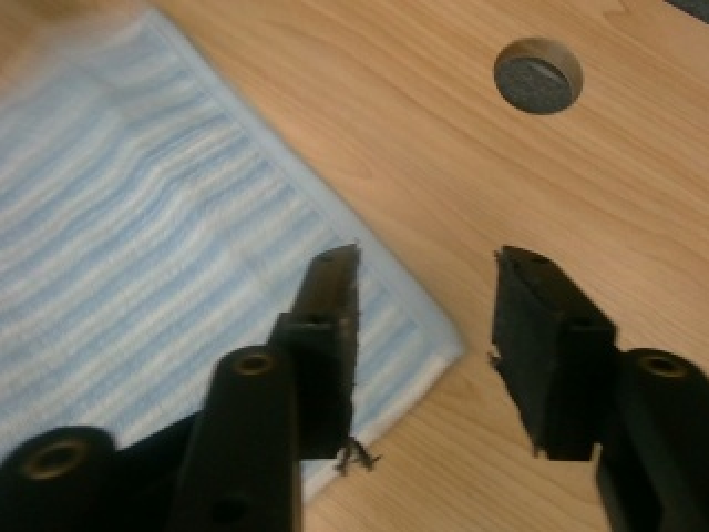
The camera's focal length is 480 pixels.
Q1. From where this photo was taken, how far away is the spot at <561, 216>?
a: 35.6 cm b: 16.6 cm c: 24.3 cm d: 11.3 cm
A1. c

Q2. Q: distance between the spot at <100, 36> and the spot at <198, 307>?
a: 17.0 cm b: 61.6 cm c: 9.0 cm d: 32.4 cm
A2. a

Q3. If I'm looking through this camera, how far away is the spot at <100, 94>?
a: 7.6 cm b: 14.3 cm c: 27.1 cm d: 51.3 cm
A3. c

Q4. Please tell me the depth of the spot at <360, 351> as seen from the camera.
a: 34.0 cm b: 23.1 cm
A4. b

Q5. Depth estimate for the spot at <100, 36>, please.
a: 47.3 cm b: 16.6 cm c: 28.0 cm d: 79.8 cm
A5. c

Q6. The spot at <72, 52> closer than 19 cm to the lens?
a: Yes b: No
A6. b

Q7. how far is the spot at <561, 216> from the spot at <100, 94> in real life
a: 25.7 cm b: 52.0 cm
A7. a

Q8. how far apart the spot at <103, 198> and the spot at <72, 52>
a: 2.1 cm b: 9.3 cm c: 1.0 cm d: 4.4 cm
A8. b

